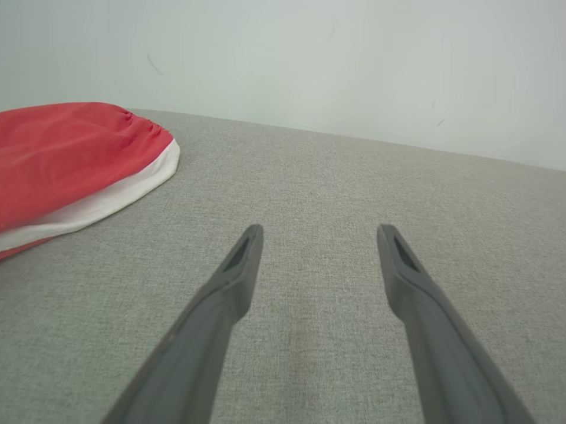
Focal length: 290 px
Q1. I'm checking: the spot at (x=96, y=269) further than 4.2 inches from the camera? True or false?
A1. true

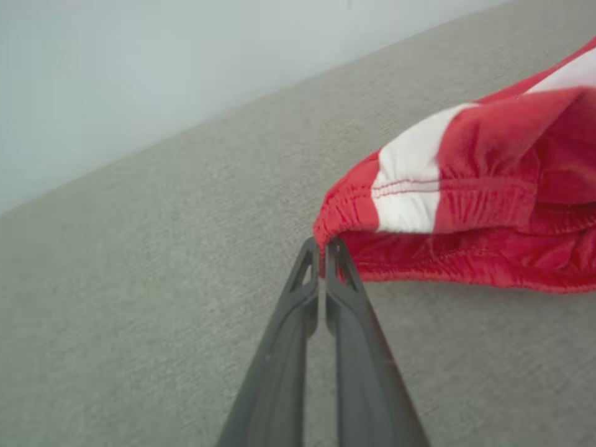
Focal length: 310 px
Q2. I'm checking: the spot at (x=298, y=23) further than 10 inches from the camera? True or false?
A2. true

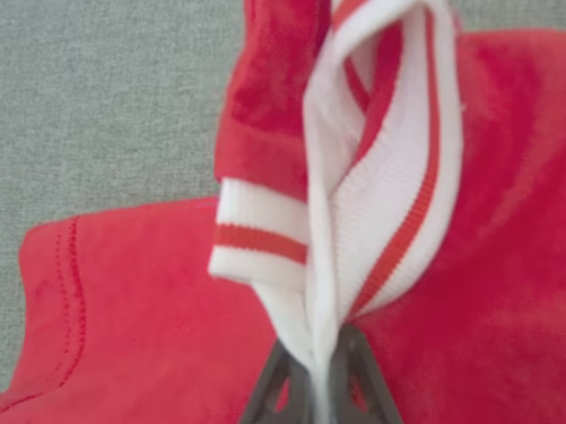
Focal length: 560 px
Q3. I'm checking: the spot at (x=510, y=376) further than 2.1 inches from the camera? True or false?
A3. true

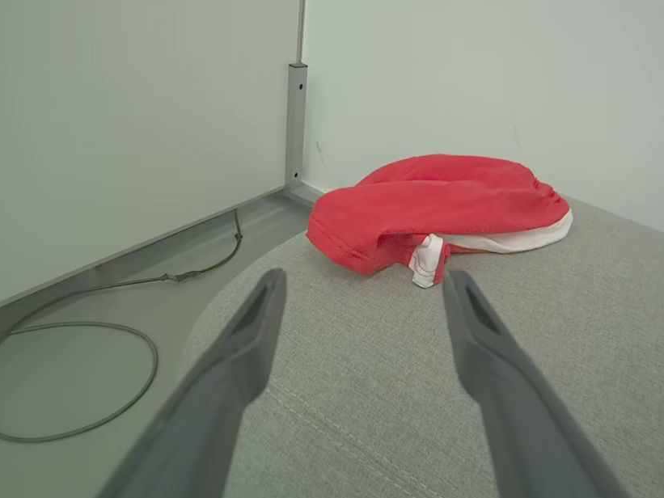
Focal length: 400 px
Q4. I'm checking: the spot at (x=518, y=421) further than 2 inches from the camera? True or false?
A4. true

